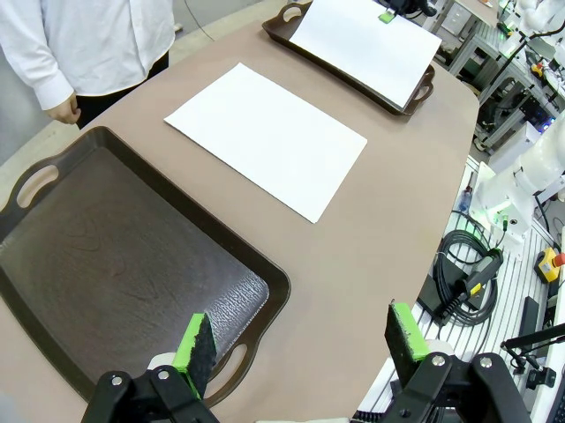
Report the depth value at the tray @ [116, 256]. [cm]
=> 37.9
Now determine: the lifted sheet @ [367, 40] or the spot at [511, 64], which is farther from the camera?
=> spot at [511, 64]
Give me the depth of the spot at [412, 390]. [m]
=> 0.076
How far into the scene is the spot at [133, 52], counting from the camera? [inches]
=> 23.0
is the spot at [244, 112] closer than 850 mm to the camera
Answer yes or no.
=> Yes
